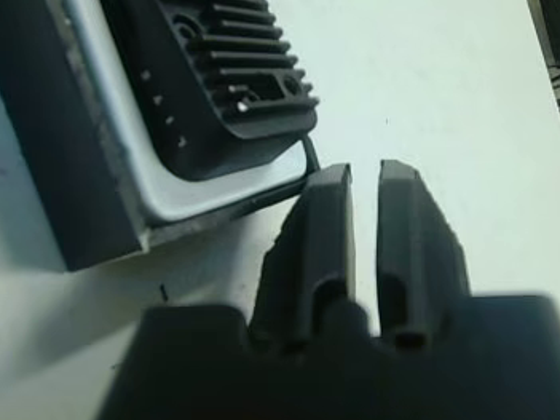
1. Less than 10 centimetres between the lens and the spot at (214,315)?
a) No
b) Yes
b)
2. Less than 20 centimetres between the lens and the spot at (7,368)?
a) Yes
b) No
a)
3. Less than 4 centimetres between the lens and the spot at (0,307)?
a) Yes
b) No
b)
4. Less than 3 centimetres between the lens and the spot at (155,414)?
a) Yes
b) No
b)
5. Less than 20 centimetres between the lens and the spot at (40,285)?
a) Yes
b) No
a)
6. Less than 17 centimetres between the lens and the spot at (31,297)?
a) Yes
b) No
a)
